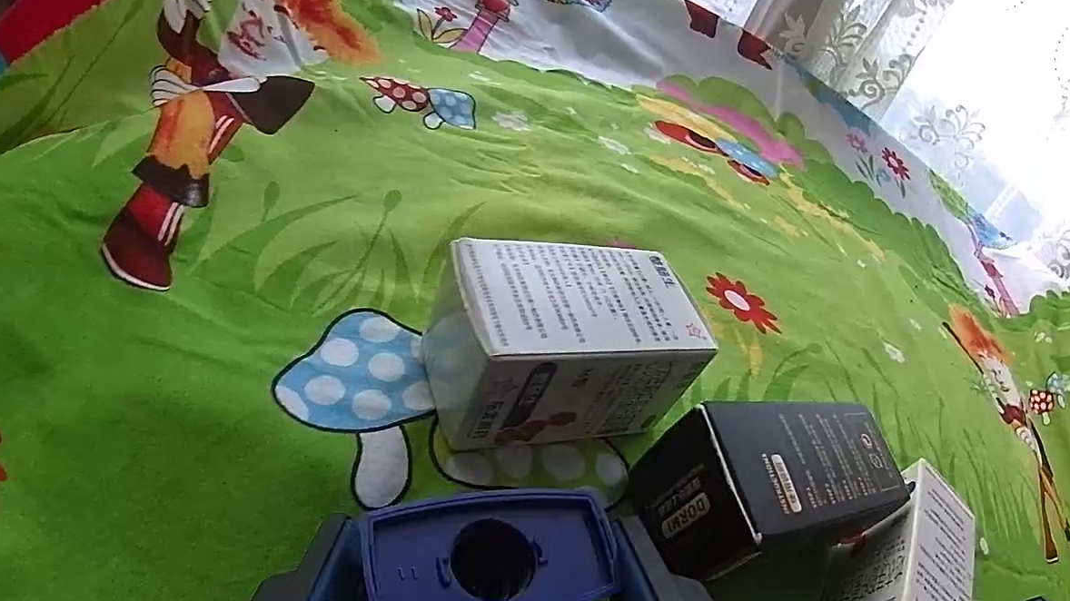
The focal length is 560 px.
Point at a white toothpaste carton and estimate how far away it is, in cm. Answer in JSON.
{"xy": [547, 343], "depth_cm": 12.5}
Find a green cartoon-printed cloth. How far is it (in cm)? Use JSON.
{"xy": [47, 429], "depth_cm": 10.5}
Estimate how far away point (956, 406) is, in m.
0.260
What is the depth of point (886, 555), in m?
0.134
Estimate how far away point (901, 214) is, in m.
0.423
